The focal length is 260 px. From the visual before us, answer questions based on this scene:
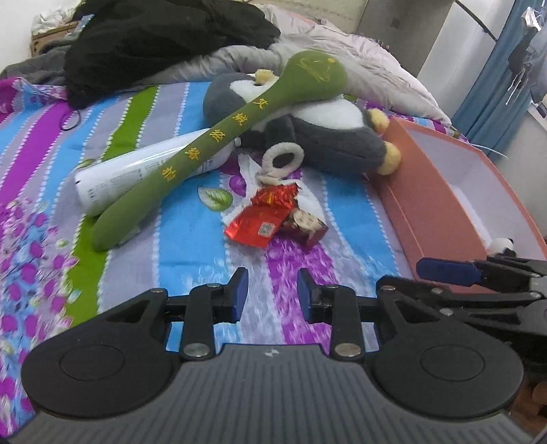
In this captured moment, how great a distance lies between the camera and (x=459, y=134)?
0.778 metres

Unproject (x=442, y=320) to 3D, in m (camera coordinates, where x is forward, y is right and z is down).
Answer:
(0.065, 0.055, 0.034)

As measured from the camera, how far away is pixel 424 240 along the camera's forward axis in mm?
306

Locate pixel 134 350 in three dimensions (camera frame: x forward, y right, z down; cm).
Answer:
(5.4, -3.7, 3.6)

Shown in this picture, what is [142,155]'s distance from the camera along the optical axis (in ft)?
0.905

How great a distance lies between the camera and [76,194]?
261 millimetres

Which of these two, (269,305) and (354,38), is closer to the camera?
(269,305)

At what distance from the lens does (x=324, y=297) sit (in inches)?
4.12

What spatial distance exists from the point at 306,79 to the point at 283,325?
1.067 ft

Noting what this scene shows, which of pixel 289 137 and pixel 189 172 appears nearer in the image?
pixel 189 172

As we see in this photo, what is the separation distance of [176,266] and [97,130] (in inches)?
11.47

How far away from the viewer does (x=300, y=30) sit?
0.875 meters

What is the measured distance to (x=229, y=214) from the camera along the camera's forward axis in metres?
0.309

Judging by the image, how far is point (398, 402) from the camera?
0.039 m

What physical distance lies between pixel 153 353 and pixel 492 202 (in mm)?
646

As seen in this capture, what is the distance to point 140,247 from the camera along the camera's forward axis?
0.837ft

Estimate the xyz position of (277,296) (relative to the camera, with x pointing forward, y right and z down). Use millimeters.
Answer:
(260, 4, 86)

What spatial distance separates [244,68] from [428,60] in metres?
1.750

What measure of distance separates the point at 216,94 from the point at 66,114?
12.95 inches

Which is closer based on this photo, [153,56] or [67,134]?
[67,134]

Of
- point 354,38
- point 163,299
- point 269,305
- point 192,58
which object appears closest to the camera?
point 163,299

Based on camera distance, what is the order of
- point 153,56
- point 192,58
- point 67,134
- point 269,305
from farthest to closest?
point 192,58, point 153,56, point 67,134, point 269,305

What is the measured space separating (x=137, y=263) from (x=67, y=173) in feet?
0.617
